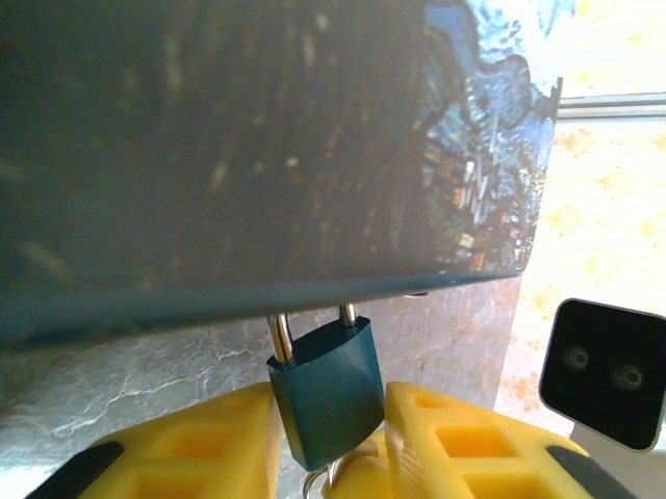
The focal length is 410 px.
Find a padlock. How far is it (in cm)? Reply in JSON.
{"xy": [325, 373], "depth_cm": 8.2}
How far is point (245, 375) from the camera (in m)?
0.14
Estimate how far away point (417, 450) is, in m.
0.06
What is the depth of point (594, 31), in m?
0.56
